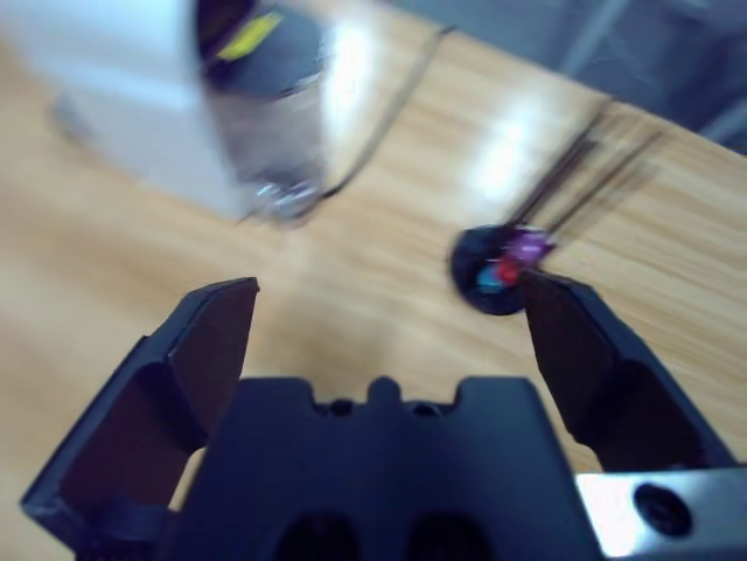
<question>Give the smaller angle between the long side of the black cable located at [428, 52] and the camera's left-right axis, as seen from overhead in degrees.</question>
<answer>61</answer>
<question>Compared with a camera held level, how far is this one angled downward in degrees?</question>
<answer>67</answer>
